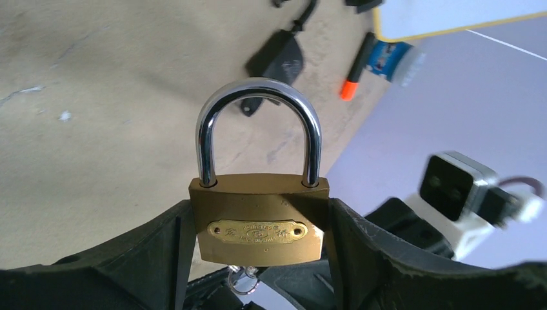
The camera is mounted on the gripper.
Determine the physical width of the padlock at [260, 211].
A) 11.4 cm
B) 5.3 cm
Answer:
B) 5.3 cm
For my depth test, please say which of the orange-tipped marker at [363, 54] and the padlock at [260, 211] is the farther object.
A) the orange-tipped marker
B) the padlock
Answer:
A) the orange-tipped marker
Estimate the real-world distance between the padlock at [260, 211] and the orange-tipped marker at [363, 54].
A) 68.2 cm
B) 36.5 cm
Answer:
B) 36.5 cm
